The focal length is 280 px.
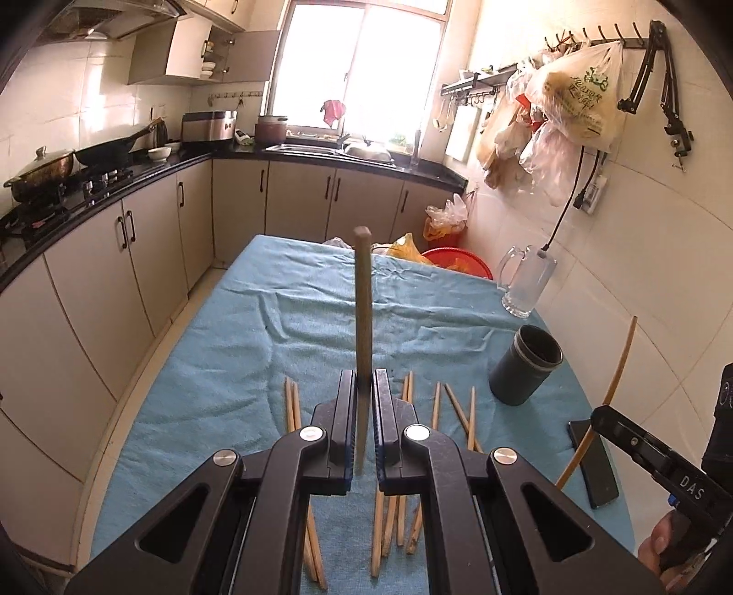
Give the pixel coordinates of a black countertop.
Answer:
(114,192)

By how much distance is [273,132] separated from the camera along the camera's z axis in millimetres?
1502

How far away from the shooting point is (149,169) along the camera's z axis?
86.2cm

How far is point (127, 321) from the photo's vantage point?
32.93 inches

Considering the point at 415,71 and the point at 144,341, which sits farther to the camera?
the point at 415,71

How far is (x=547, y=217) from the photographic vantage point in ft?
2.41

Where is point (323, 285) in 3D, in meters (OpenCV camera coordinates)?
(-0.075, -0.036, 0.514)

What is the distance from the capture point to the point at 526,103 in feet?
2.03

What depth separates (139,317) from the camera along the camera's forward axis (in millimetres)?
924

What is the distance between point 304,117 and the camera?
1.69m

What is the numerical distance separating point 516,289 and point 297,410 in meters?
0.53

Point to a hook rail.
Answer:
[591,44]

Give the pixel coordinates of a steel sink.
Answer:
(339, 153)

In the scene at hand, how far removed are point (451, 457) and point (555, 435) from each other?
0.41 metres

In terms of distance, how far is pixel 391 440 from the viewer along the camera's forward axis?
76 millimetres

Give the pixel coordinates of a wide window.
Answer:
(361, 68)

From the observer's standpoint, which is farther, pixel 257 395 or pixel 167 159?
pixel 167 159

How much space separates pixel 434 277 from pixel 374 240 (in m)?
1.02

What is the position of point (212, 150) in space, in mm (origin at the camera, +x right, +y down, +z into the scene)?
(-863, -876, 1252)

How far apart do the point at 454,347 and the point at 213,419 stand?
37.3cm

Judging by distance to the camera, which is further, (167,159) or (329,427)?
(167,159)
